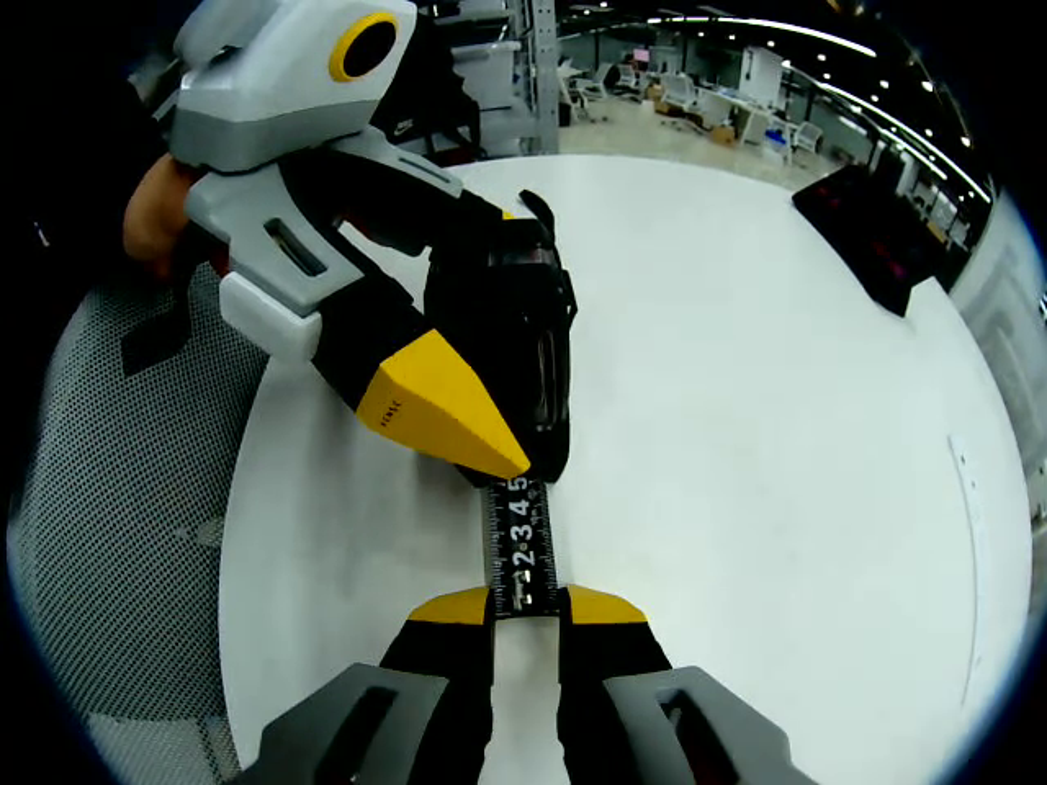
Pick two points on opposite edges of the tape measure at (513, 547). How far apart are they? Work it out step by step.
Real size ≈ 2.2 cm
Edge pixels: (487, 549), (551, 545)
Size in pixels = √((551 - 487)² + (549 - 545)²) = 64 px
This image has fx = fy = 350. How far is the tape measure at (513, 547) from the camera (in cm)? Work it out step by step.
Distance = focal length × real size / size in pixels = 350 × 2.2 / 64 = 12.0 cm
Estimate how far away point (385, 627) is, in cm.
12.0
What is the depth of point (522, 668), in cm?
10.9
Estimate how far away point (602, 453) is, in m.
0.16
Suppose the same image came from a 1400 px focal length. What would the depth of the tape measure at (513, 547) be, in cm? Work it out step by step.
Distance = focal length × real size / size in pixels = 1400 × 2.2 / 64 = 48.1 cm
